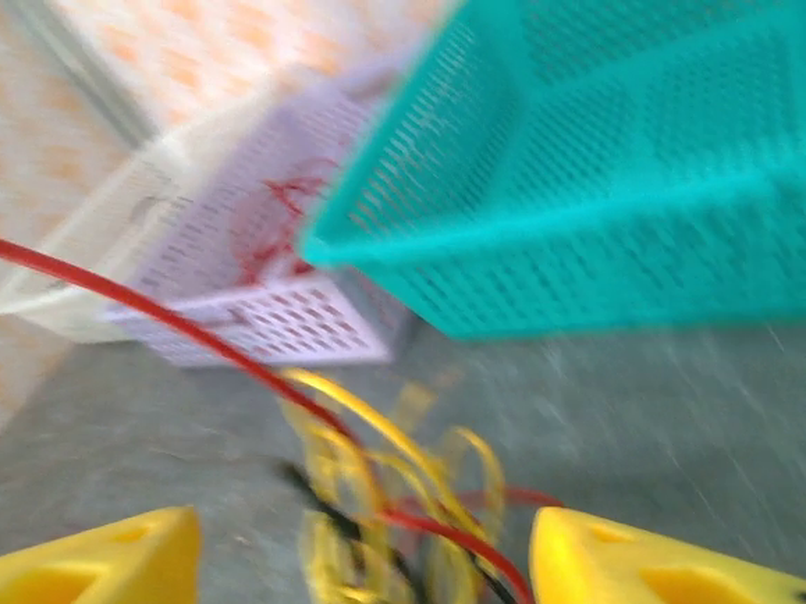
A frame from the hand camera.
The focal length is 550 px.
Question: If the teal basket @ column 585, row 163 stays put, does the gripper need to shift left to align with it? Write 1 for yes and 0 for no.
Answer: 0

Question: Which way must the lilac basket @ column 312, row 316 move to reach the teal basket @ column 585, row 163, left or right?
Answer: right

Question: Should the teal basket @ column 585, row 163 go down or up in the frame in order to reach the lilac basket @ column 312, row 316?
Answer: down

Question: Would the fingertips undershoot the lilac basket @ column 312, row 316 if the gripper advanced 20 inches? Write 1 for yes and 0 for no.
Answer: 0

